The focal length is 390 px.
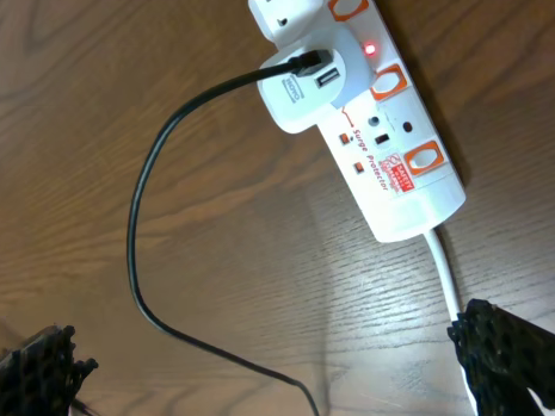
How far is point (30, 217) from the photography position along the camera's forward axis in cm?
47.4

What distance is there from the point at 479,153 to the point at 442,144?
0.029 m

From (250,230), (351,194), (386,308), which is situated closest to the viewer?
(351,194)

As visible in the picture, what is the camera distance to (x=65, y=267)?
0.483 metres

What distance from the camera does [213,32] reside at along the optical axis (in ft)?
0.991

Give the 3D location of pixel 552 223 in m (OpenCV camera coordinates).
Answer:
(0.179, 0.010, 0.264)

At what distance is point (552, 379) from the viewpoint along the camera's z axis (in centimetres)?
6.9

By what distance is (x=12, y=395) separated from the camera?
7.0 cm

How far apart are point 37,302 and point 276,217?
419 millimetres

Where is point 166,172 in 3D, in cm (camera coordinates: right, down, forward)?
(-10.7, -3.5, 36.7)

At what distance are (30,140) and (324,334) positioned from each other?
38.6cm

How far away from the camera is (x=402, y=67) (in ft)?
0.810

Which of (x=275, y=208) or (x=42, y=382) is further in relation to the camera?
(x=275, y=208)

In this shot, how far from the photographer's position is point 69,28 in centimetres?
35.1

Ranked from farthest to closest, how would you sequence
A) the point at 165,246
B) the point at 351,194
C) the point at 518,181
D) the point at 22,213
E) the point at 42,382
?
1. the point at 22,213
2. the point at 165,246
3. the point at 351,194
4. the point at 518,181
5. the point at 42,382

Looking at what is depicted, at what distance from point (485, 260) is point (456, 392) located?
0.406ft

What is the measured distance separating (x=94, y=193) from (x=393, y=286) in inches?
12.59

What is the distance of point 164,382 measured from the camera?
1.596 feet

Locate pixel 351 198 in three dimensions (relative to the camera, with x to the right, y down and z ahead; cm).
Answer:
(5.7, -0.8, 30.8)

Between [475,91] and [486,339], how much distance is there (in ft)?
0.699

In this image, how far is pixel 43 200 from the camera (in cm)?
45.3

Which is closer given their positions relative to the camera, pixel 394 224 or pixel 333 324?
pixel 394 224

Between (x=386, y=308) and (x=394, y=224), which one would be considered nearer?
(x=394, y=224)
